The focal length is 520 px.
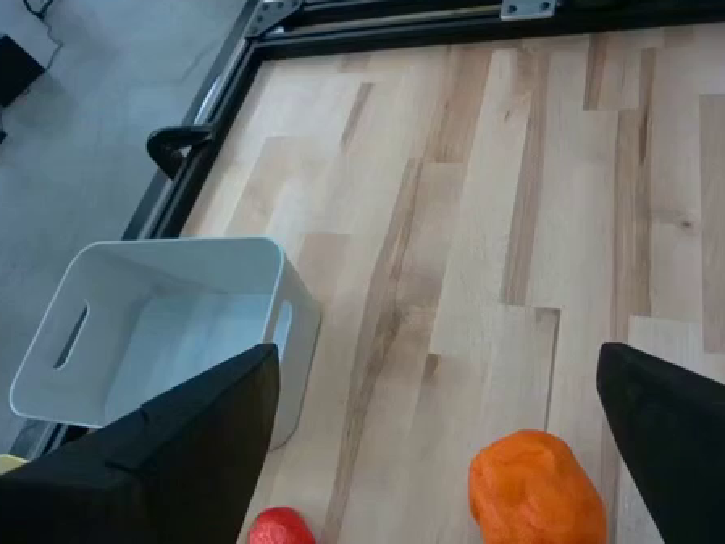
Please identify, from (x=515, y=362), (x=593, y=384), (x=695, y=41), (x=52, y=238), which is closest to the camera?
(x=593, y=384)

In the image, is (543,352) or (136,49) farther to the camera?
(136,49)

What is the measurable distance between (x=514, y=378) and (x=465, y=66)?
12.17 inches

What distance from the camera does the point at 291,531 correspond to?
0.330 meters

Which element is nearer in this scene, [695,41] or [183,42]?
[695,41]

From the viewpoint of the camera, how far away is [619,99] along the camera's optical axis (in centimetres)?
41.9

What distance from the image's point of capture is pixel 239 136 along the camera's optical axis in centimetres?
56.1

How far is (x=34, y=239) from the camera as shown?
7.008ft

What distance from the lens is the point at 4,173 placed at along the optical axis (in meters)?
2.442

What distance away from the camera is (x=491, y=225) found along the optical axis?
1.327 feet

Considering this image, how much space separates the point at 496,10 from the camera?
0.497 meters

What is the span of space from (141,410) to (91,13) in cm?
351.4

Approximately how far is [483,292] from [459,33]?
0.924 ft

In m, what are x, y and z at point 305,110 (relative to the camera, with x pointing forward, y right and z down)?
(0.544, -0.058, -0.167)

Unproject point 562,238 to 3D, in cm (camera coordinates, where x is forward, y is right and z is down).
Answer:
(37.8, 14.8, -2.5)

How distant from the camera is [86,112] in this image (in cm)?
246.2

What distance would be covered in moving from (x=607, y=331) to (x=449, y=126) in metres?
0.232
